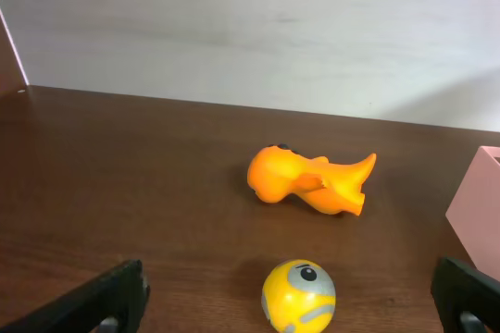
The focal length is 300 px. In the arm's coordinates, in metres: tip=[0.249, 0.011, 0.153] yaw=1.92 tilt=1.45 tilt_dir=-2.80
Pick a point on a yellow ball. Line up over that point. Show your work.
Yellow ball: pixel (298, 287)
Where the gripper would land: below the picture
Gap right in the picture ~ 0.016 m
Gap up in the picture ~ 0.075 m
Picture right, in the arm's axes = (cos(yaw), sin(yaw)) = (cos(1.92), sin(1.92)) = (-0.342, 0.940)
Picture up, in the arm's axes = (-sin(yaw), cos(yaw)) = (-0.940, -0.342)
Move = gap right * picture right + gap up * picture up = 0.016 * (-0.342, 0.940) + 0.075 * (-0.940, -0.342) = (-0.076, -0.011) m
New position = tip + move = (0.249, 0.011) + (-0.076, -0.011) = (0.173, 0.000) m
Length of the move = sqrt((-0.076)**2 + (-0.011)**2) = 0.077 m
Lined up already (within 0.02 m)? 0.077 >= 0.02, so no
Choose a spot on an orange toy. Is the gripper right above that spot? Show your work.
Orange toy: pixel (325, 183)
Where the gripper would land: below the picture
Gap right in the picture ~ 0.045 m
Gap up in the picture ~ 0.199 m
Picture right, in the arm's axes = (cos(yaw), sin(yaw)) = (cos(1.92), sin(1.92)) = (-0.342, 0.940)
Picture up, in the arm's axes = (-sin(yaw), cos(yaw)) = (-0.940, -0.342)
Move = gap right * picture right + gap up * picture up = 0.045 * (-0.342, 0.940) + 0.199 * (-0.940, -0.342) = (-0.202, -0.026) m
New position = tip + move = (0.249, 0.011) + (-0.202, -0.026) = (0.047, -0.015) m
Length of the move = sqrt((-0.202)**2 + (-0.026)**2) = 0.204 m
Lined up (within 0.02 m)? 0.204 >= 0.02, so no
